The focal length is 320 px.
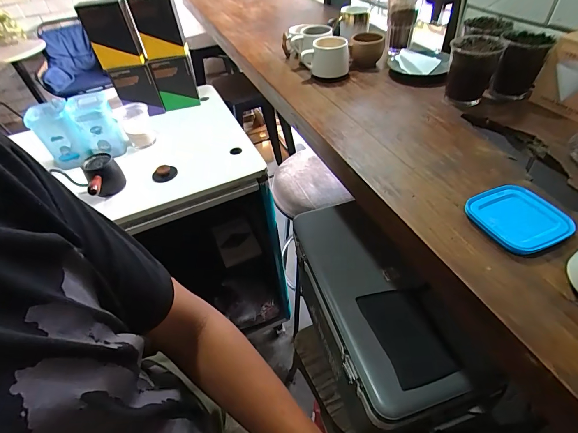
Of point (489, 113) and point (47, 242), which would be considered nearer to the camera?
point (47, 242)

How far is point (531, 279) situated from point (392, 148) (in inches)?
11.24

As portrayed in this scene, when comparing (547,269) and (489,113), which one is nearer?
(547,269)

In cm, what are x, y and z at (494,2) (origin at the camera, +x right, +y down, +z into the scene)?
(42.9, -44.8, 67.1)

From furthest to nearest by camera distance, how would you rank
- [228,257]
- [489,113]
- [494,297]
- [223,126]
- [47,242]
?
[228,257] > [223,126] > [489,113] > [494,297] > [47,242]

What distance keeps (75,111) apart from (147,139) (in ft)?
0.584

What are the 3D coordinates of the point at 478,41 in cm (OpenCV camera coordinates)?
(35.2, -32.6, 59.7)

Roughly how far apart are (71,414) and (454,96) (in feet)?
2.398

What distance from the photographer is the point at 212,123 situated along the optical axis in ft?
3.400

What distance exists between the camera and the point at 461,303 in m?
0.601

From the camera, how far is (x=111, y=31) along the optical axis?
34.58 inches

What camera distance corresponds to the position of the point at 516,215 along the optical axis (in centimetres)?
41.4

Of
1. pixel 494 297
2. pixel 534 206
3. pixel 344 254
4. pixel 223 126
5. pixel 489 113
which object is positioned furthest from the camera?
pixel 223 126

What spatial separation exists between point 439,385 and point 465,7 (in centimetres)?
80.0

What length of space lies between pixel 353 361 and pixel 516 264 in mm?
341

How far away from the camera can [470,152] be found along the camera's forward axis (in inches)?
20.64

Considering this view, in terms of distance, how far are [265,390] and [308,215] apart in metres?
0.531

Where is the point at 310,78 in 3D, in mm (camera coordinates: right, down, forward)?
(52, -330, 766)

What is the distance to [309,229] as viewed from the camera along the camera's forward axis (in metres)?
0.800

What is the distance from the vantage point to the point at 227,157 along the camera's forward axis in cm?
102.3

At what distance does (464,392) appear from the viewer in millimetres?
539

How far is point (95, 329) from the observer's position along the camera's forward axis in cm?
20.5

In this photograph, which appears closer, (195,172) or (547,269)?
(547,269)
